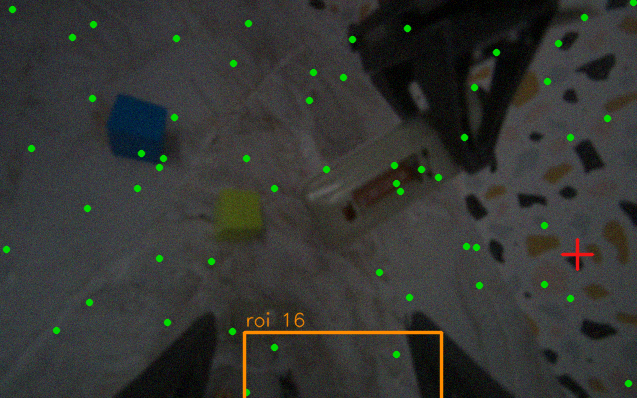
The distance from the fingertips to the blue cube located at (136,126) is 16.3 cm.
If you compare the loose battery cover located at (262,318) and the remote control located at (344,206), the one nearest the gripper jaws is the remote control.
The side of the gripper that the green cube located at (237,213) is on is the left.
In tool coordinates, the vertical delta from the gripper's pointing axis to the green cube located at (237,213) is 0.2 cm up.
